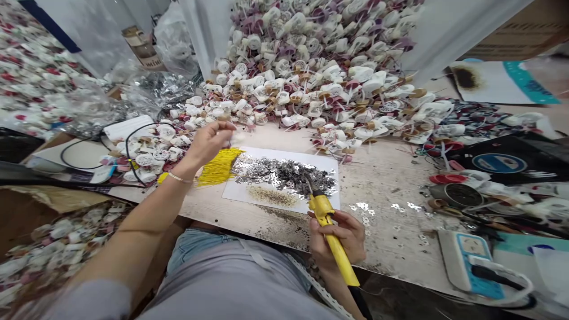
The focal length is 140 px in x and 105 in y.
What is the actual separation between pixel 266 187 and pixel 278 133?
0.23 meters

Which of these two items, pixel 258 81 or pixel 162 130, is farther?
pixel 258 81

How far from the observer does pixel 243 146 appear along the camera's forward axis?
0.42 metres

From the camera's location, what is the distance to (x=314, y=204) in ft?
0.88

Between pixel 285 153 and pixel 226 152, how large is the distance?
177 mm

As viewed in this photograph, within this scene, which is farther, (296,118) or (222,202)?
(296,118)

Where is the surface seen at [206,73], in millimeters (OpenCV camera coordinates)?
(-242, -371, 392)

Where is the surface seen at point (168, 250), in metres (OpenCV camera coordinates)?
(-0.343, 0.374, 0.344)

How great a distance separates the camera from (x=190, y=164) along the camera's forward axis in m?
0.20

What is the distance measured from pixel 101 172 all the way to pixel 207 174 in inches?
12.18

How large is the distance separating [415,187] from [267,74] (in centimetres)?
55.9

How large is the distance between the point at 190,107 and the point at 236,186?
387 millimetres

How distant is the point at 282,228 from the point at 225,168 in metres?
0.24

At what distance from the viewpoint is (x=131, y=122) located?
0.33 m

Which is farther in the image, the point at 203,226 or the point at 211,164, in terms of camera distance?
the point at 203,226

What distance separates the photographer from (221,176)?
0.36 m

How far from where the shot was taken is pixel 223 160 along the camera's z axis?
0.37 meters

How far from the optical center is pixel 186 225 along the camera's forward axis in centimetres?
40.2

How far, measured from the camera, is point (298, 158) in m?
0.43

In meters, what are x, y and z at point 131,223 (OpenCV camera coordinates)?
(-0.243, 0.142, 0.165)

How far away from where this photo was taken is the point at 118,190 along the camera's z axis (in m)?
0.27
